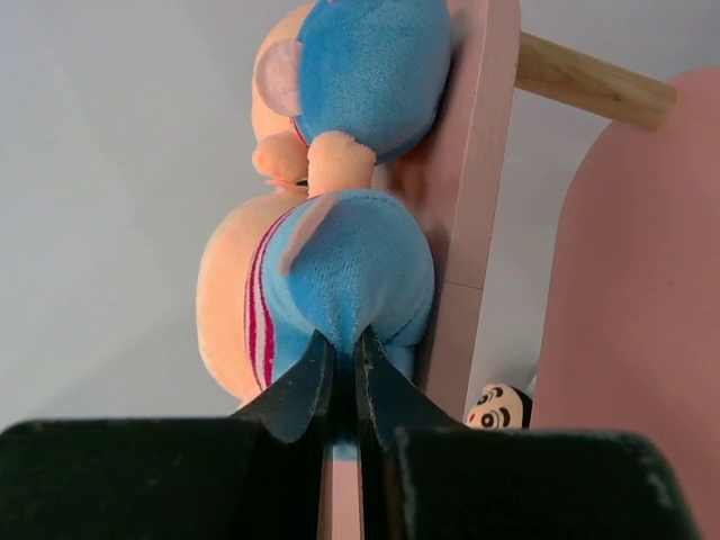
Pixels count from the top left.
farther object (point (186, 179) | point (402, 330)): point (186, 179)
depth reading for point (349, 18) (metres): 0.18
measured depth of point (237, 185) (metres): 0.51
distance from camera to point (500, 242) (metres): 0.57
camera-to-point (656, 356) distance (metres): 0.25
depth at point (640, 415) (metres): 0.26
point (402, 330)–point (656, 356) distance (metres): 0.19
